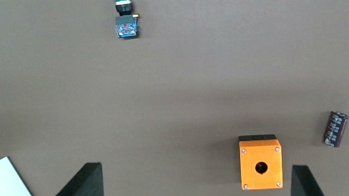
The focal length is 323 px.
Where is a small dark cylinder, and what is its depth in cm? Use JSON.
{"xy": [335, 129], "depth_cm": 59.4}
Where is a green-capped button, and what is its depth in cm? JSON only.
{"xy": [124, 16], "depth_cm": 57.6}
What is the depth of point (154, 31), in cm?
60.5
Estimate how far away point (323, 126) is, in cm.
61.7
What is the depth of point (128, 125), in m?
0.62
